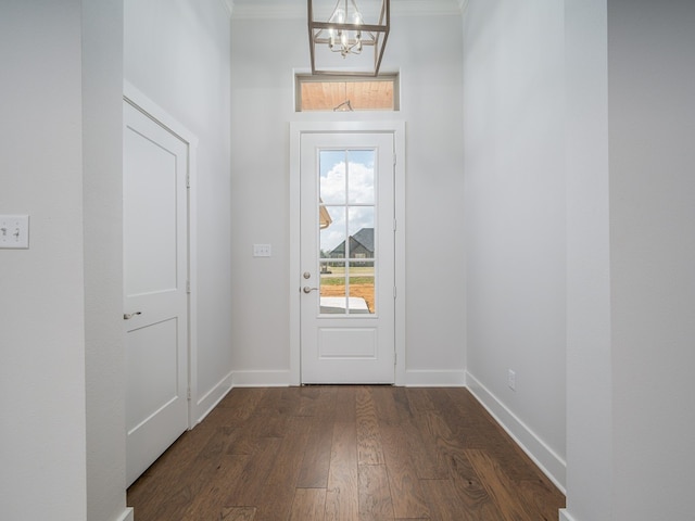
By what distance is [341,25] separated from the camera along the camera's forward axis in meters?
2.06

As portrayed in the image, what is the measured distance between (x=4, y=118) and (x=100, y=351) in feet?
2.72

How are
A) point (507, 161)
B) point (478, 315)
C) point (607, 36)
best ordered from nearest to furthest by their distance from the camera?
point (607, 36) → point (507, 161) → point (478, 315)

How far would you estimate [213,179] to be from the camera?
267 centimetres

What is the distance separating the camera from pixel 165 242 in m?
1.99

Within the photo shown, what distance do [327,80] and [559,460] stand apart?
10.5 feet

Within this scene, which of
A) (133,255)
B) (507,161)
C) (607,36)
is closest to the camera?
(607,36)

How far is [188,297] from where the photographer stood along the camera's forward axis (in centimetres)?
227

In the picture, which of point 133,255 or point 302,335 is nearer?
point 133,255

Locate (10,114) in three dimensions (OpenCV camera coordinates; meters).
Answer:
(-1.11, -0.48, 1.13)

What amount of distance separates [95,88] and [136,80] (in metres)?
0.61

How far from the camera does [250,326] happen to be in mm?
3039

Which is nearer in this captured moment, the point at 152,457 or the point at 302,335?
the point at 152,457

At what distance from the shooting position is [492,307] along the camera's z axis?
2.48m

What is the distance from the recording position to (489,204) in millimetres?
2520

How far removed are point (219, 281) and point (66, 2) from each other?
1.93 metres

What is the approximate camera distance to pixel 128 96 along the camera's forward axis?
1.61 m

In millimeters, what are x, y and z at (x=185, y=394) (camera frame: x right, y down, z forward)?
(-1034, 854, 2203)

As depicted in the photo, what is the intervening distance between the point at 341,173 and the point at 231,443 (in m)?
2.20

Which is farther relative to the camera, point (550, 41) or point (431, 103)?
point (431, 103)

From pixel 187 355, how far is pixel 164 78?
1684mm

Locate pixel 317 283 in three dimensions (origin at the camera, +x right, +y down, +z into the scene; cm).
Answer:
(-26, 21, 304)

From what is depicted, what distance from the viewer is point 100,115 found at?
1229 mm
